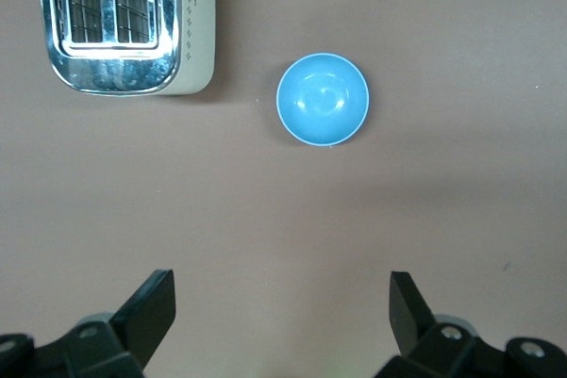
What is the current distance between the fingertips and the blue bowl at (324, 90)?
42.9 cm
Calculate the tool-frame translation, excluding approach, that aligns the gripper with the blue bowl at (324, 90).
right by 3.9 cm / up by 12.6 cm
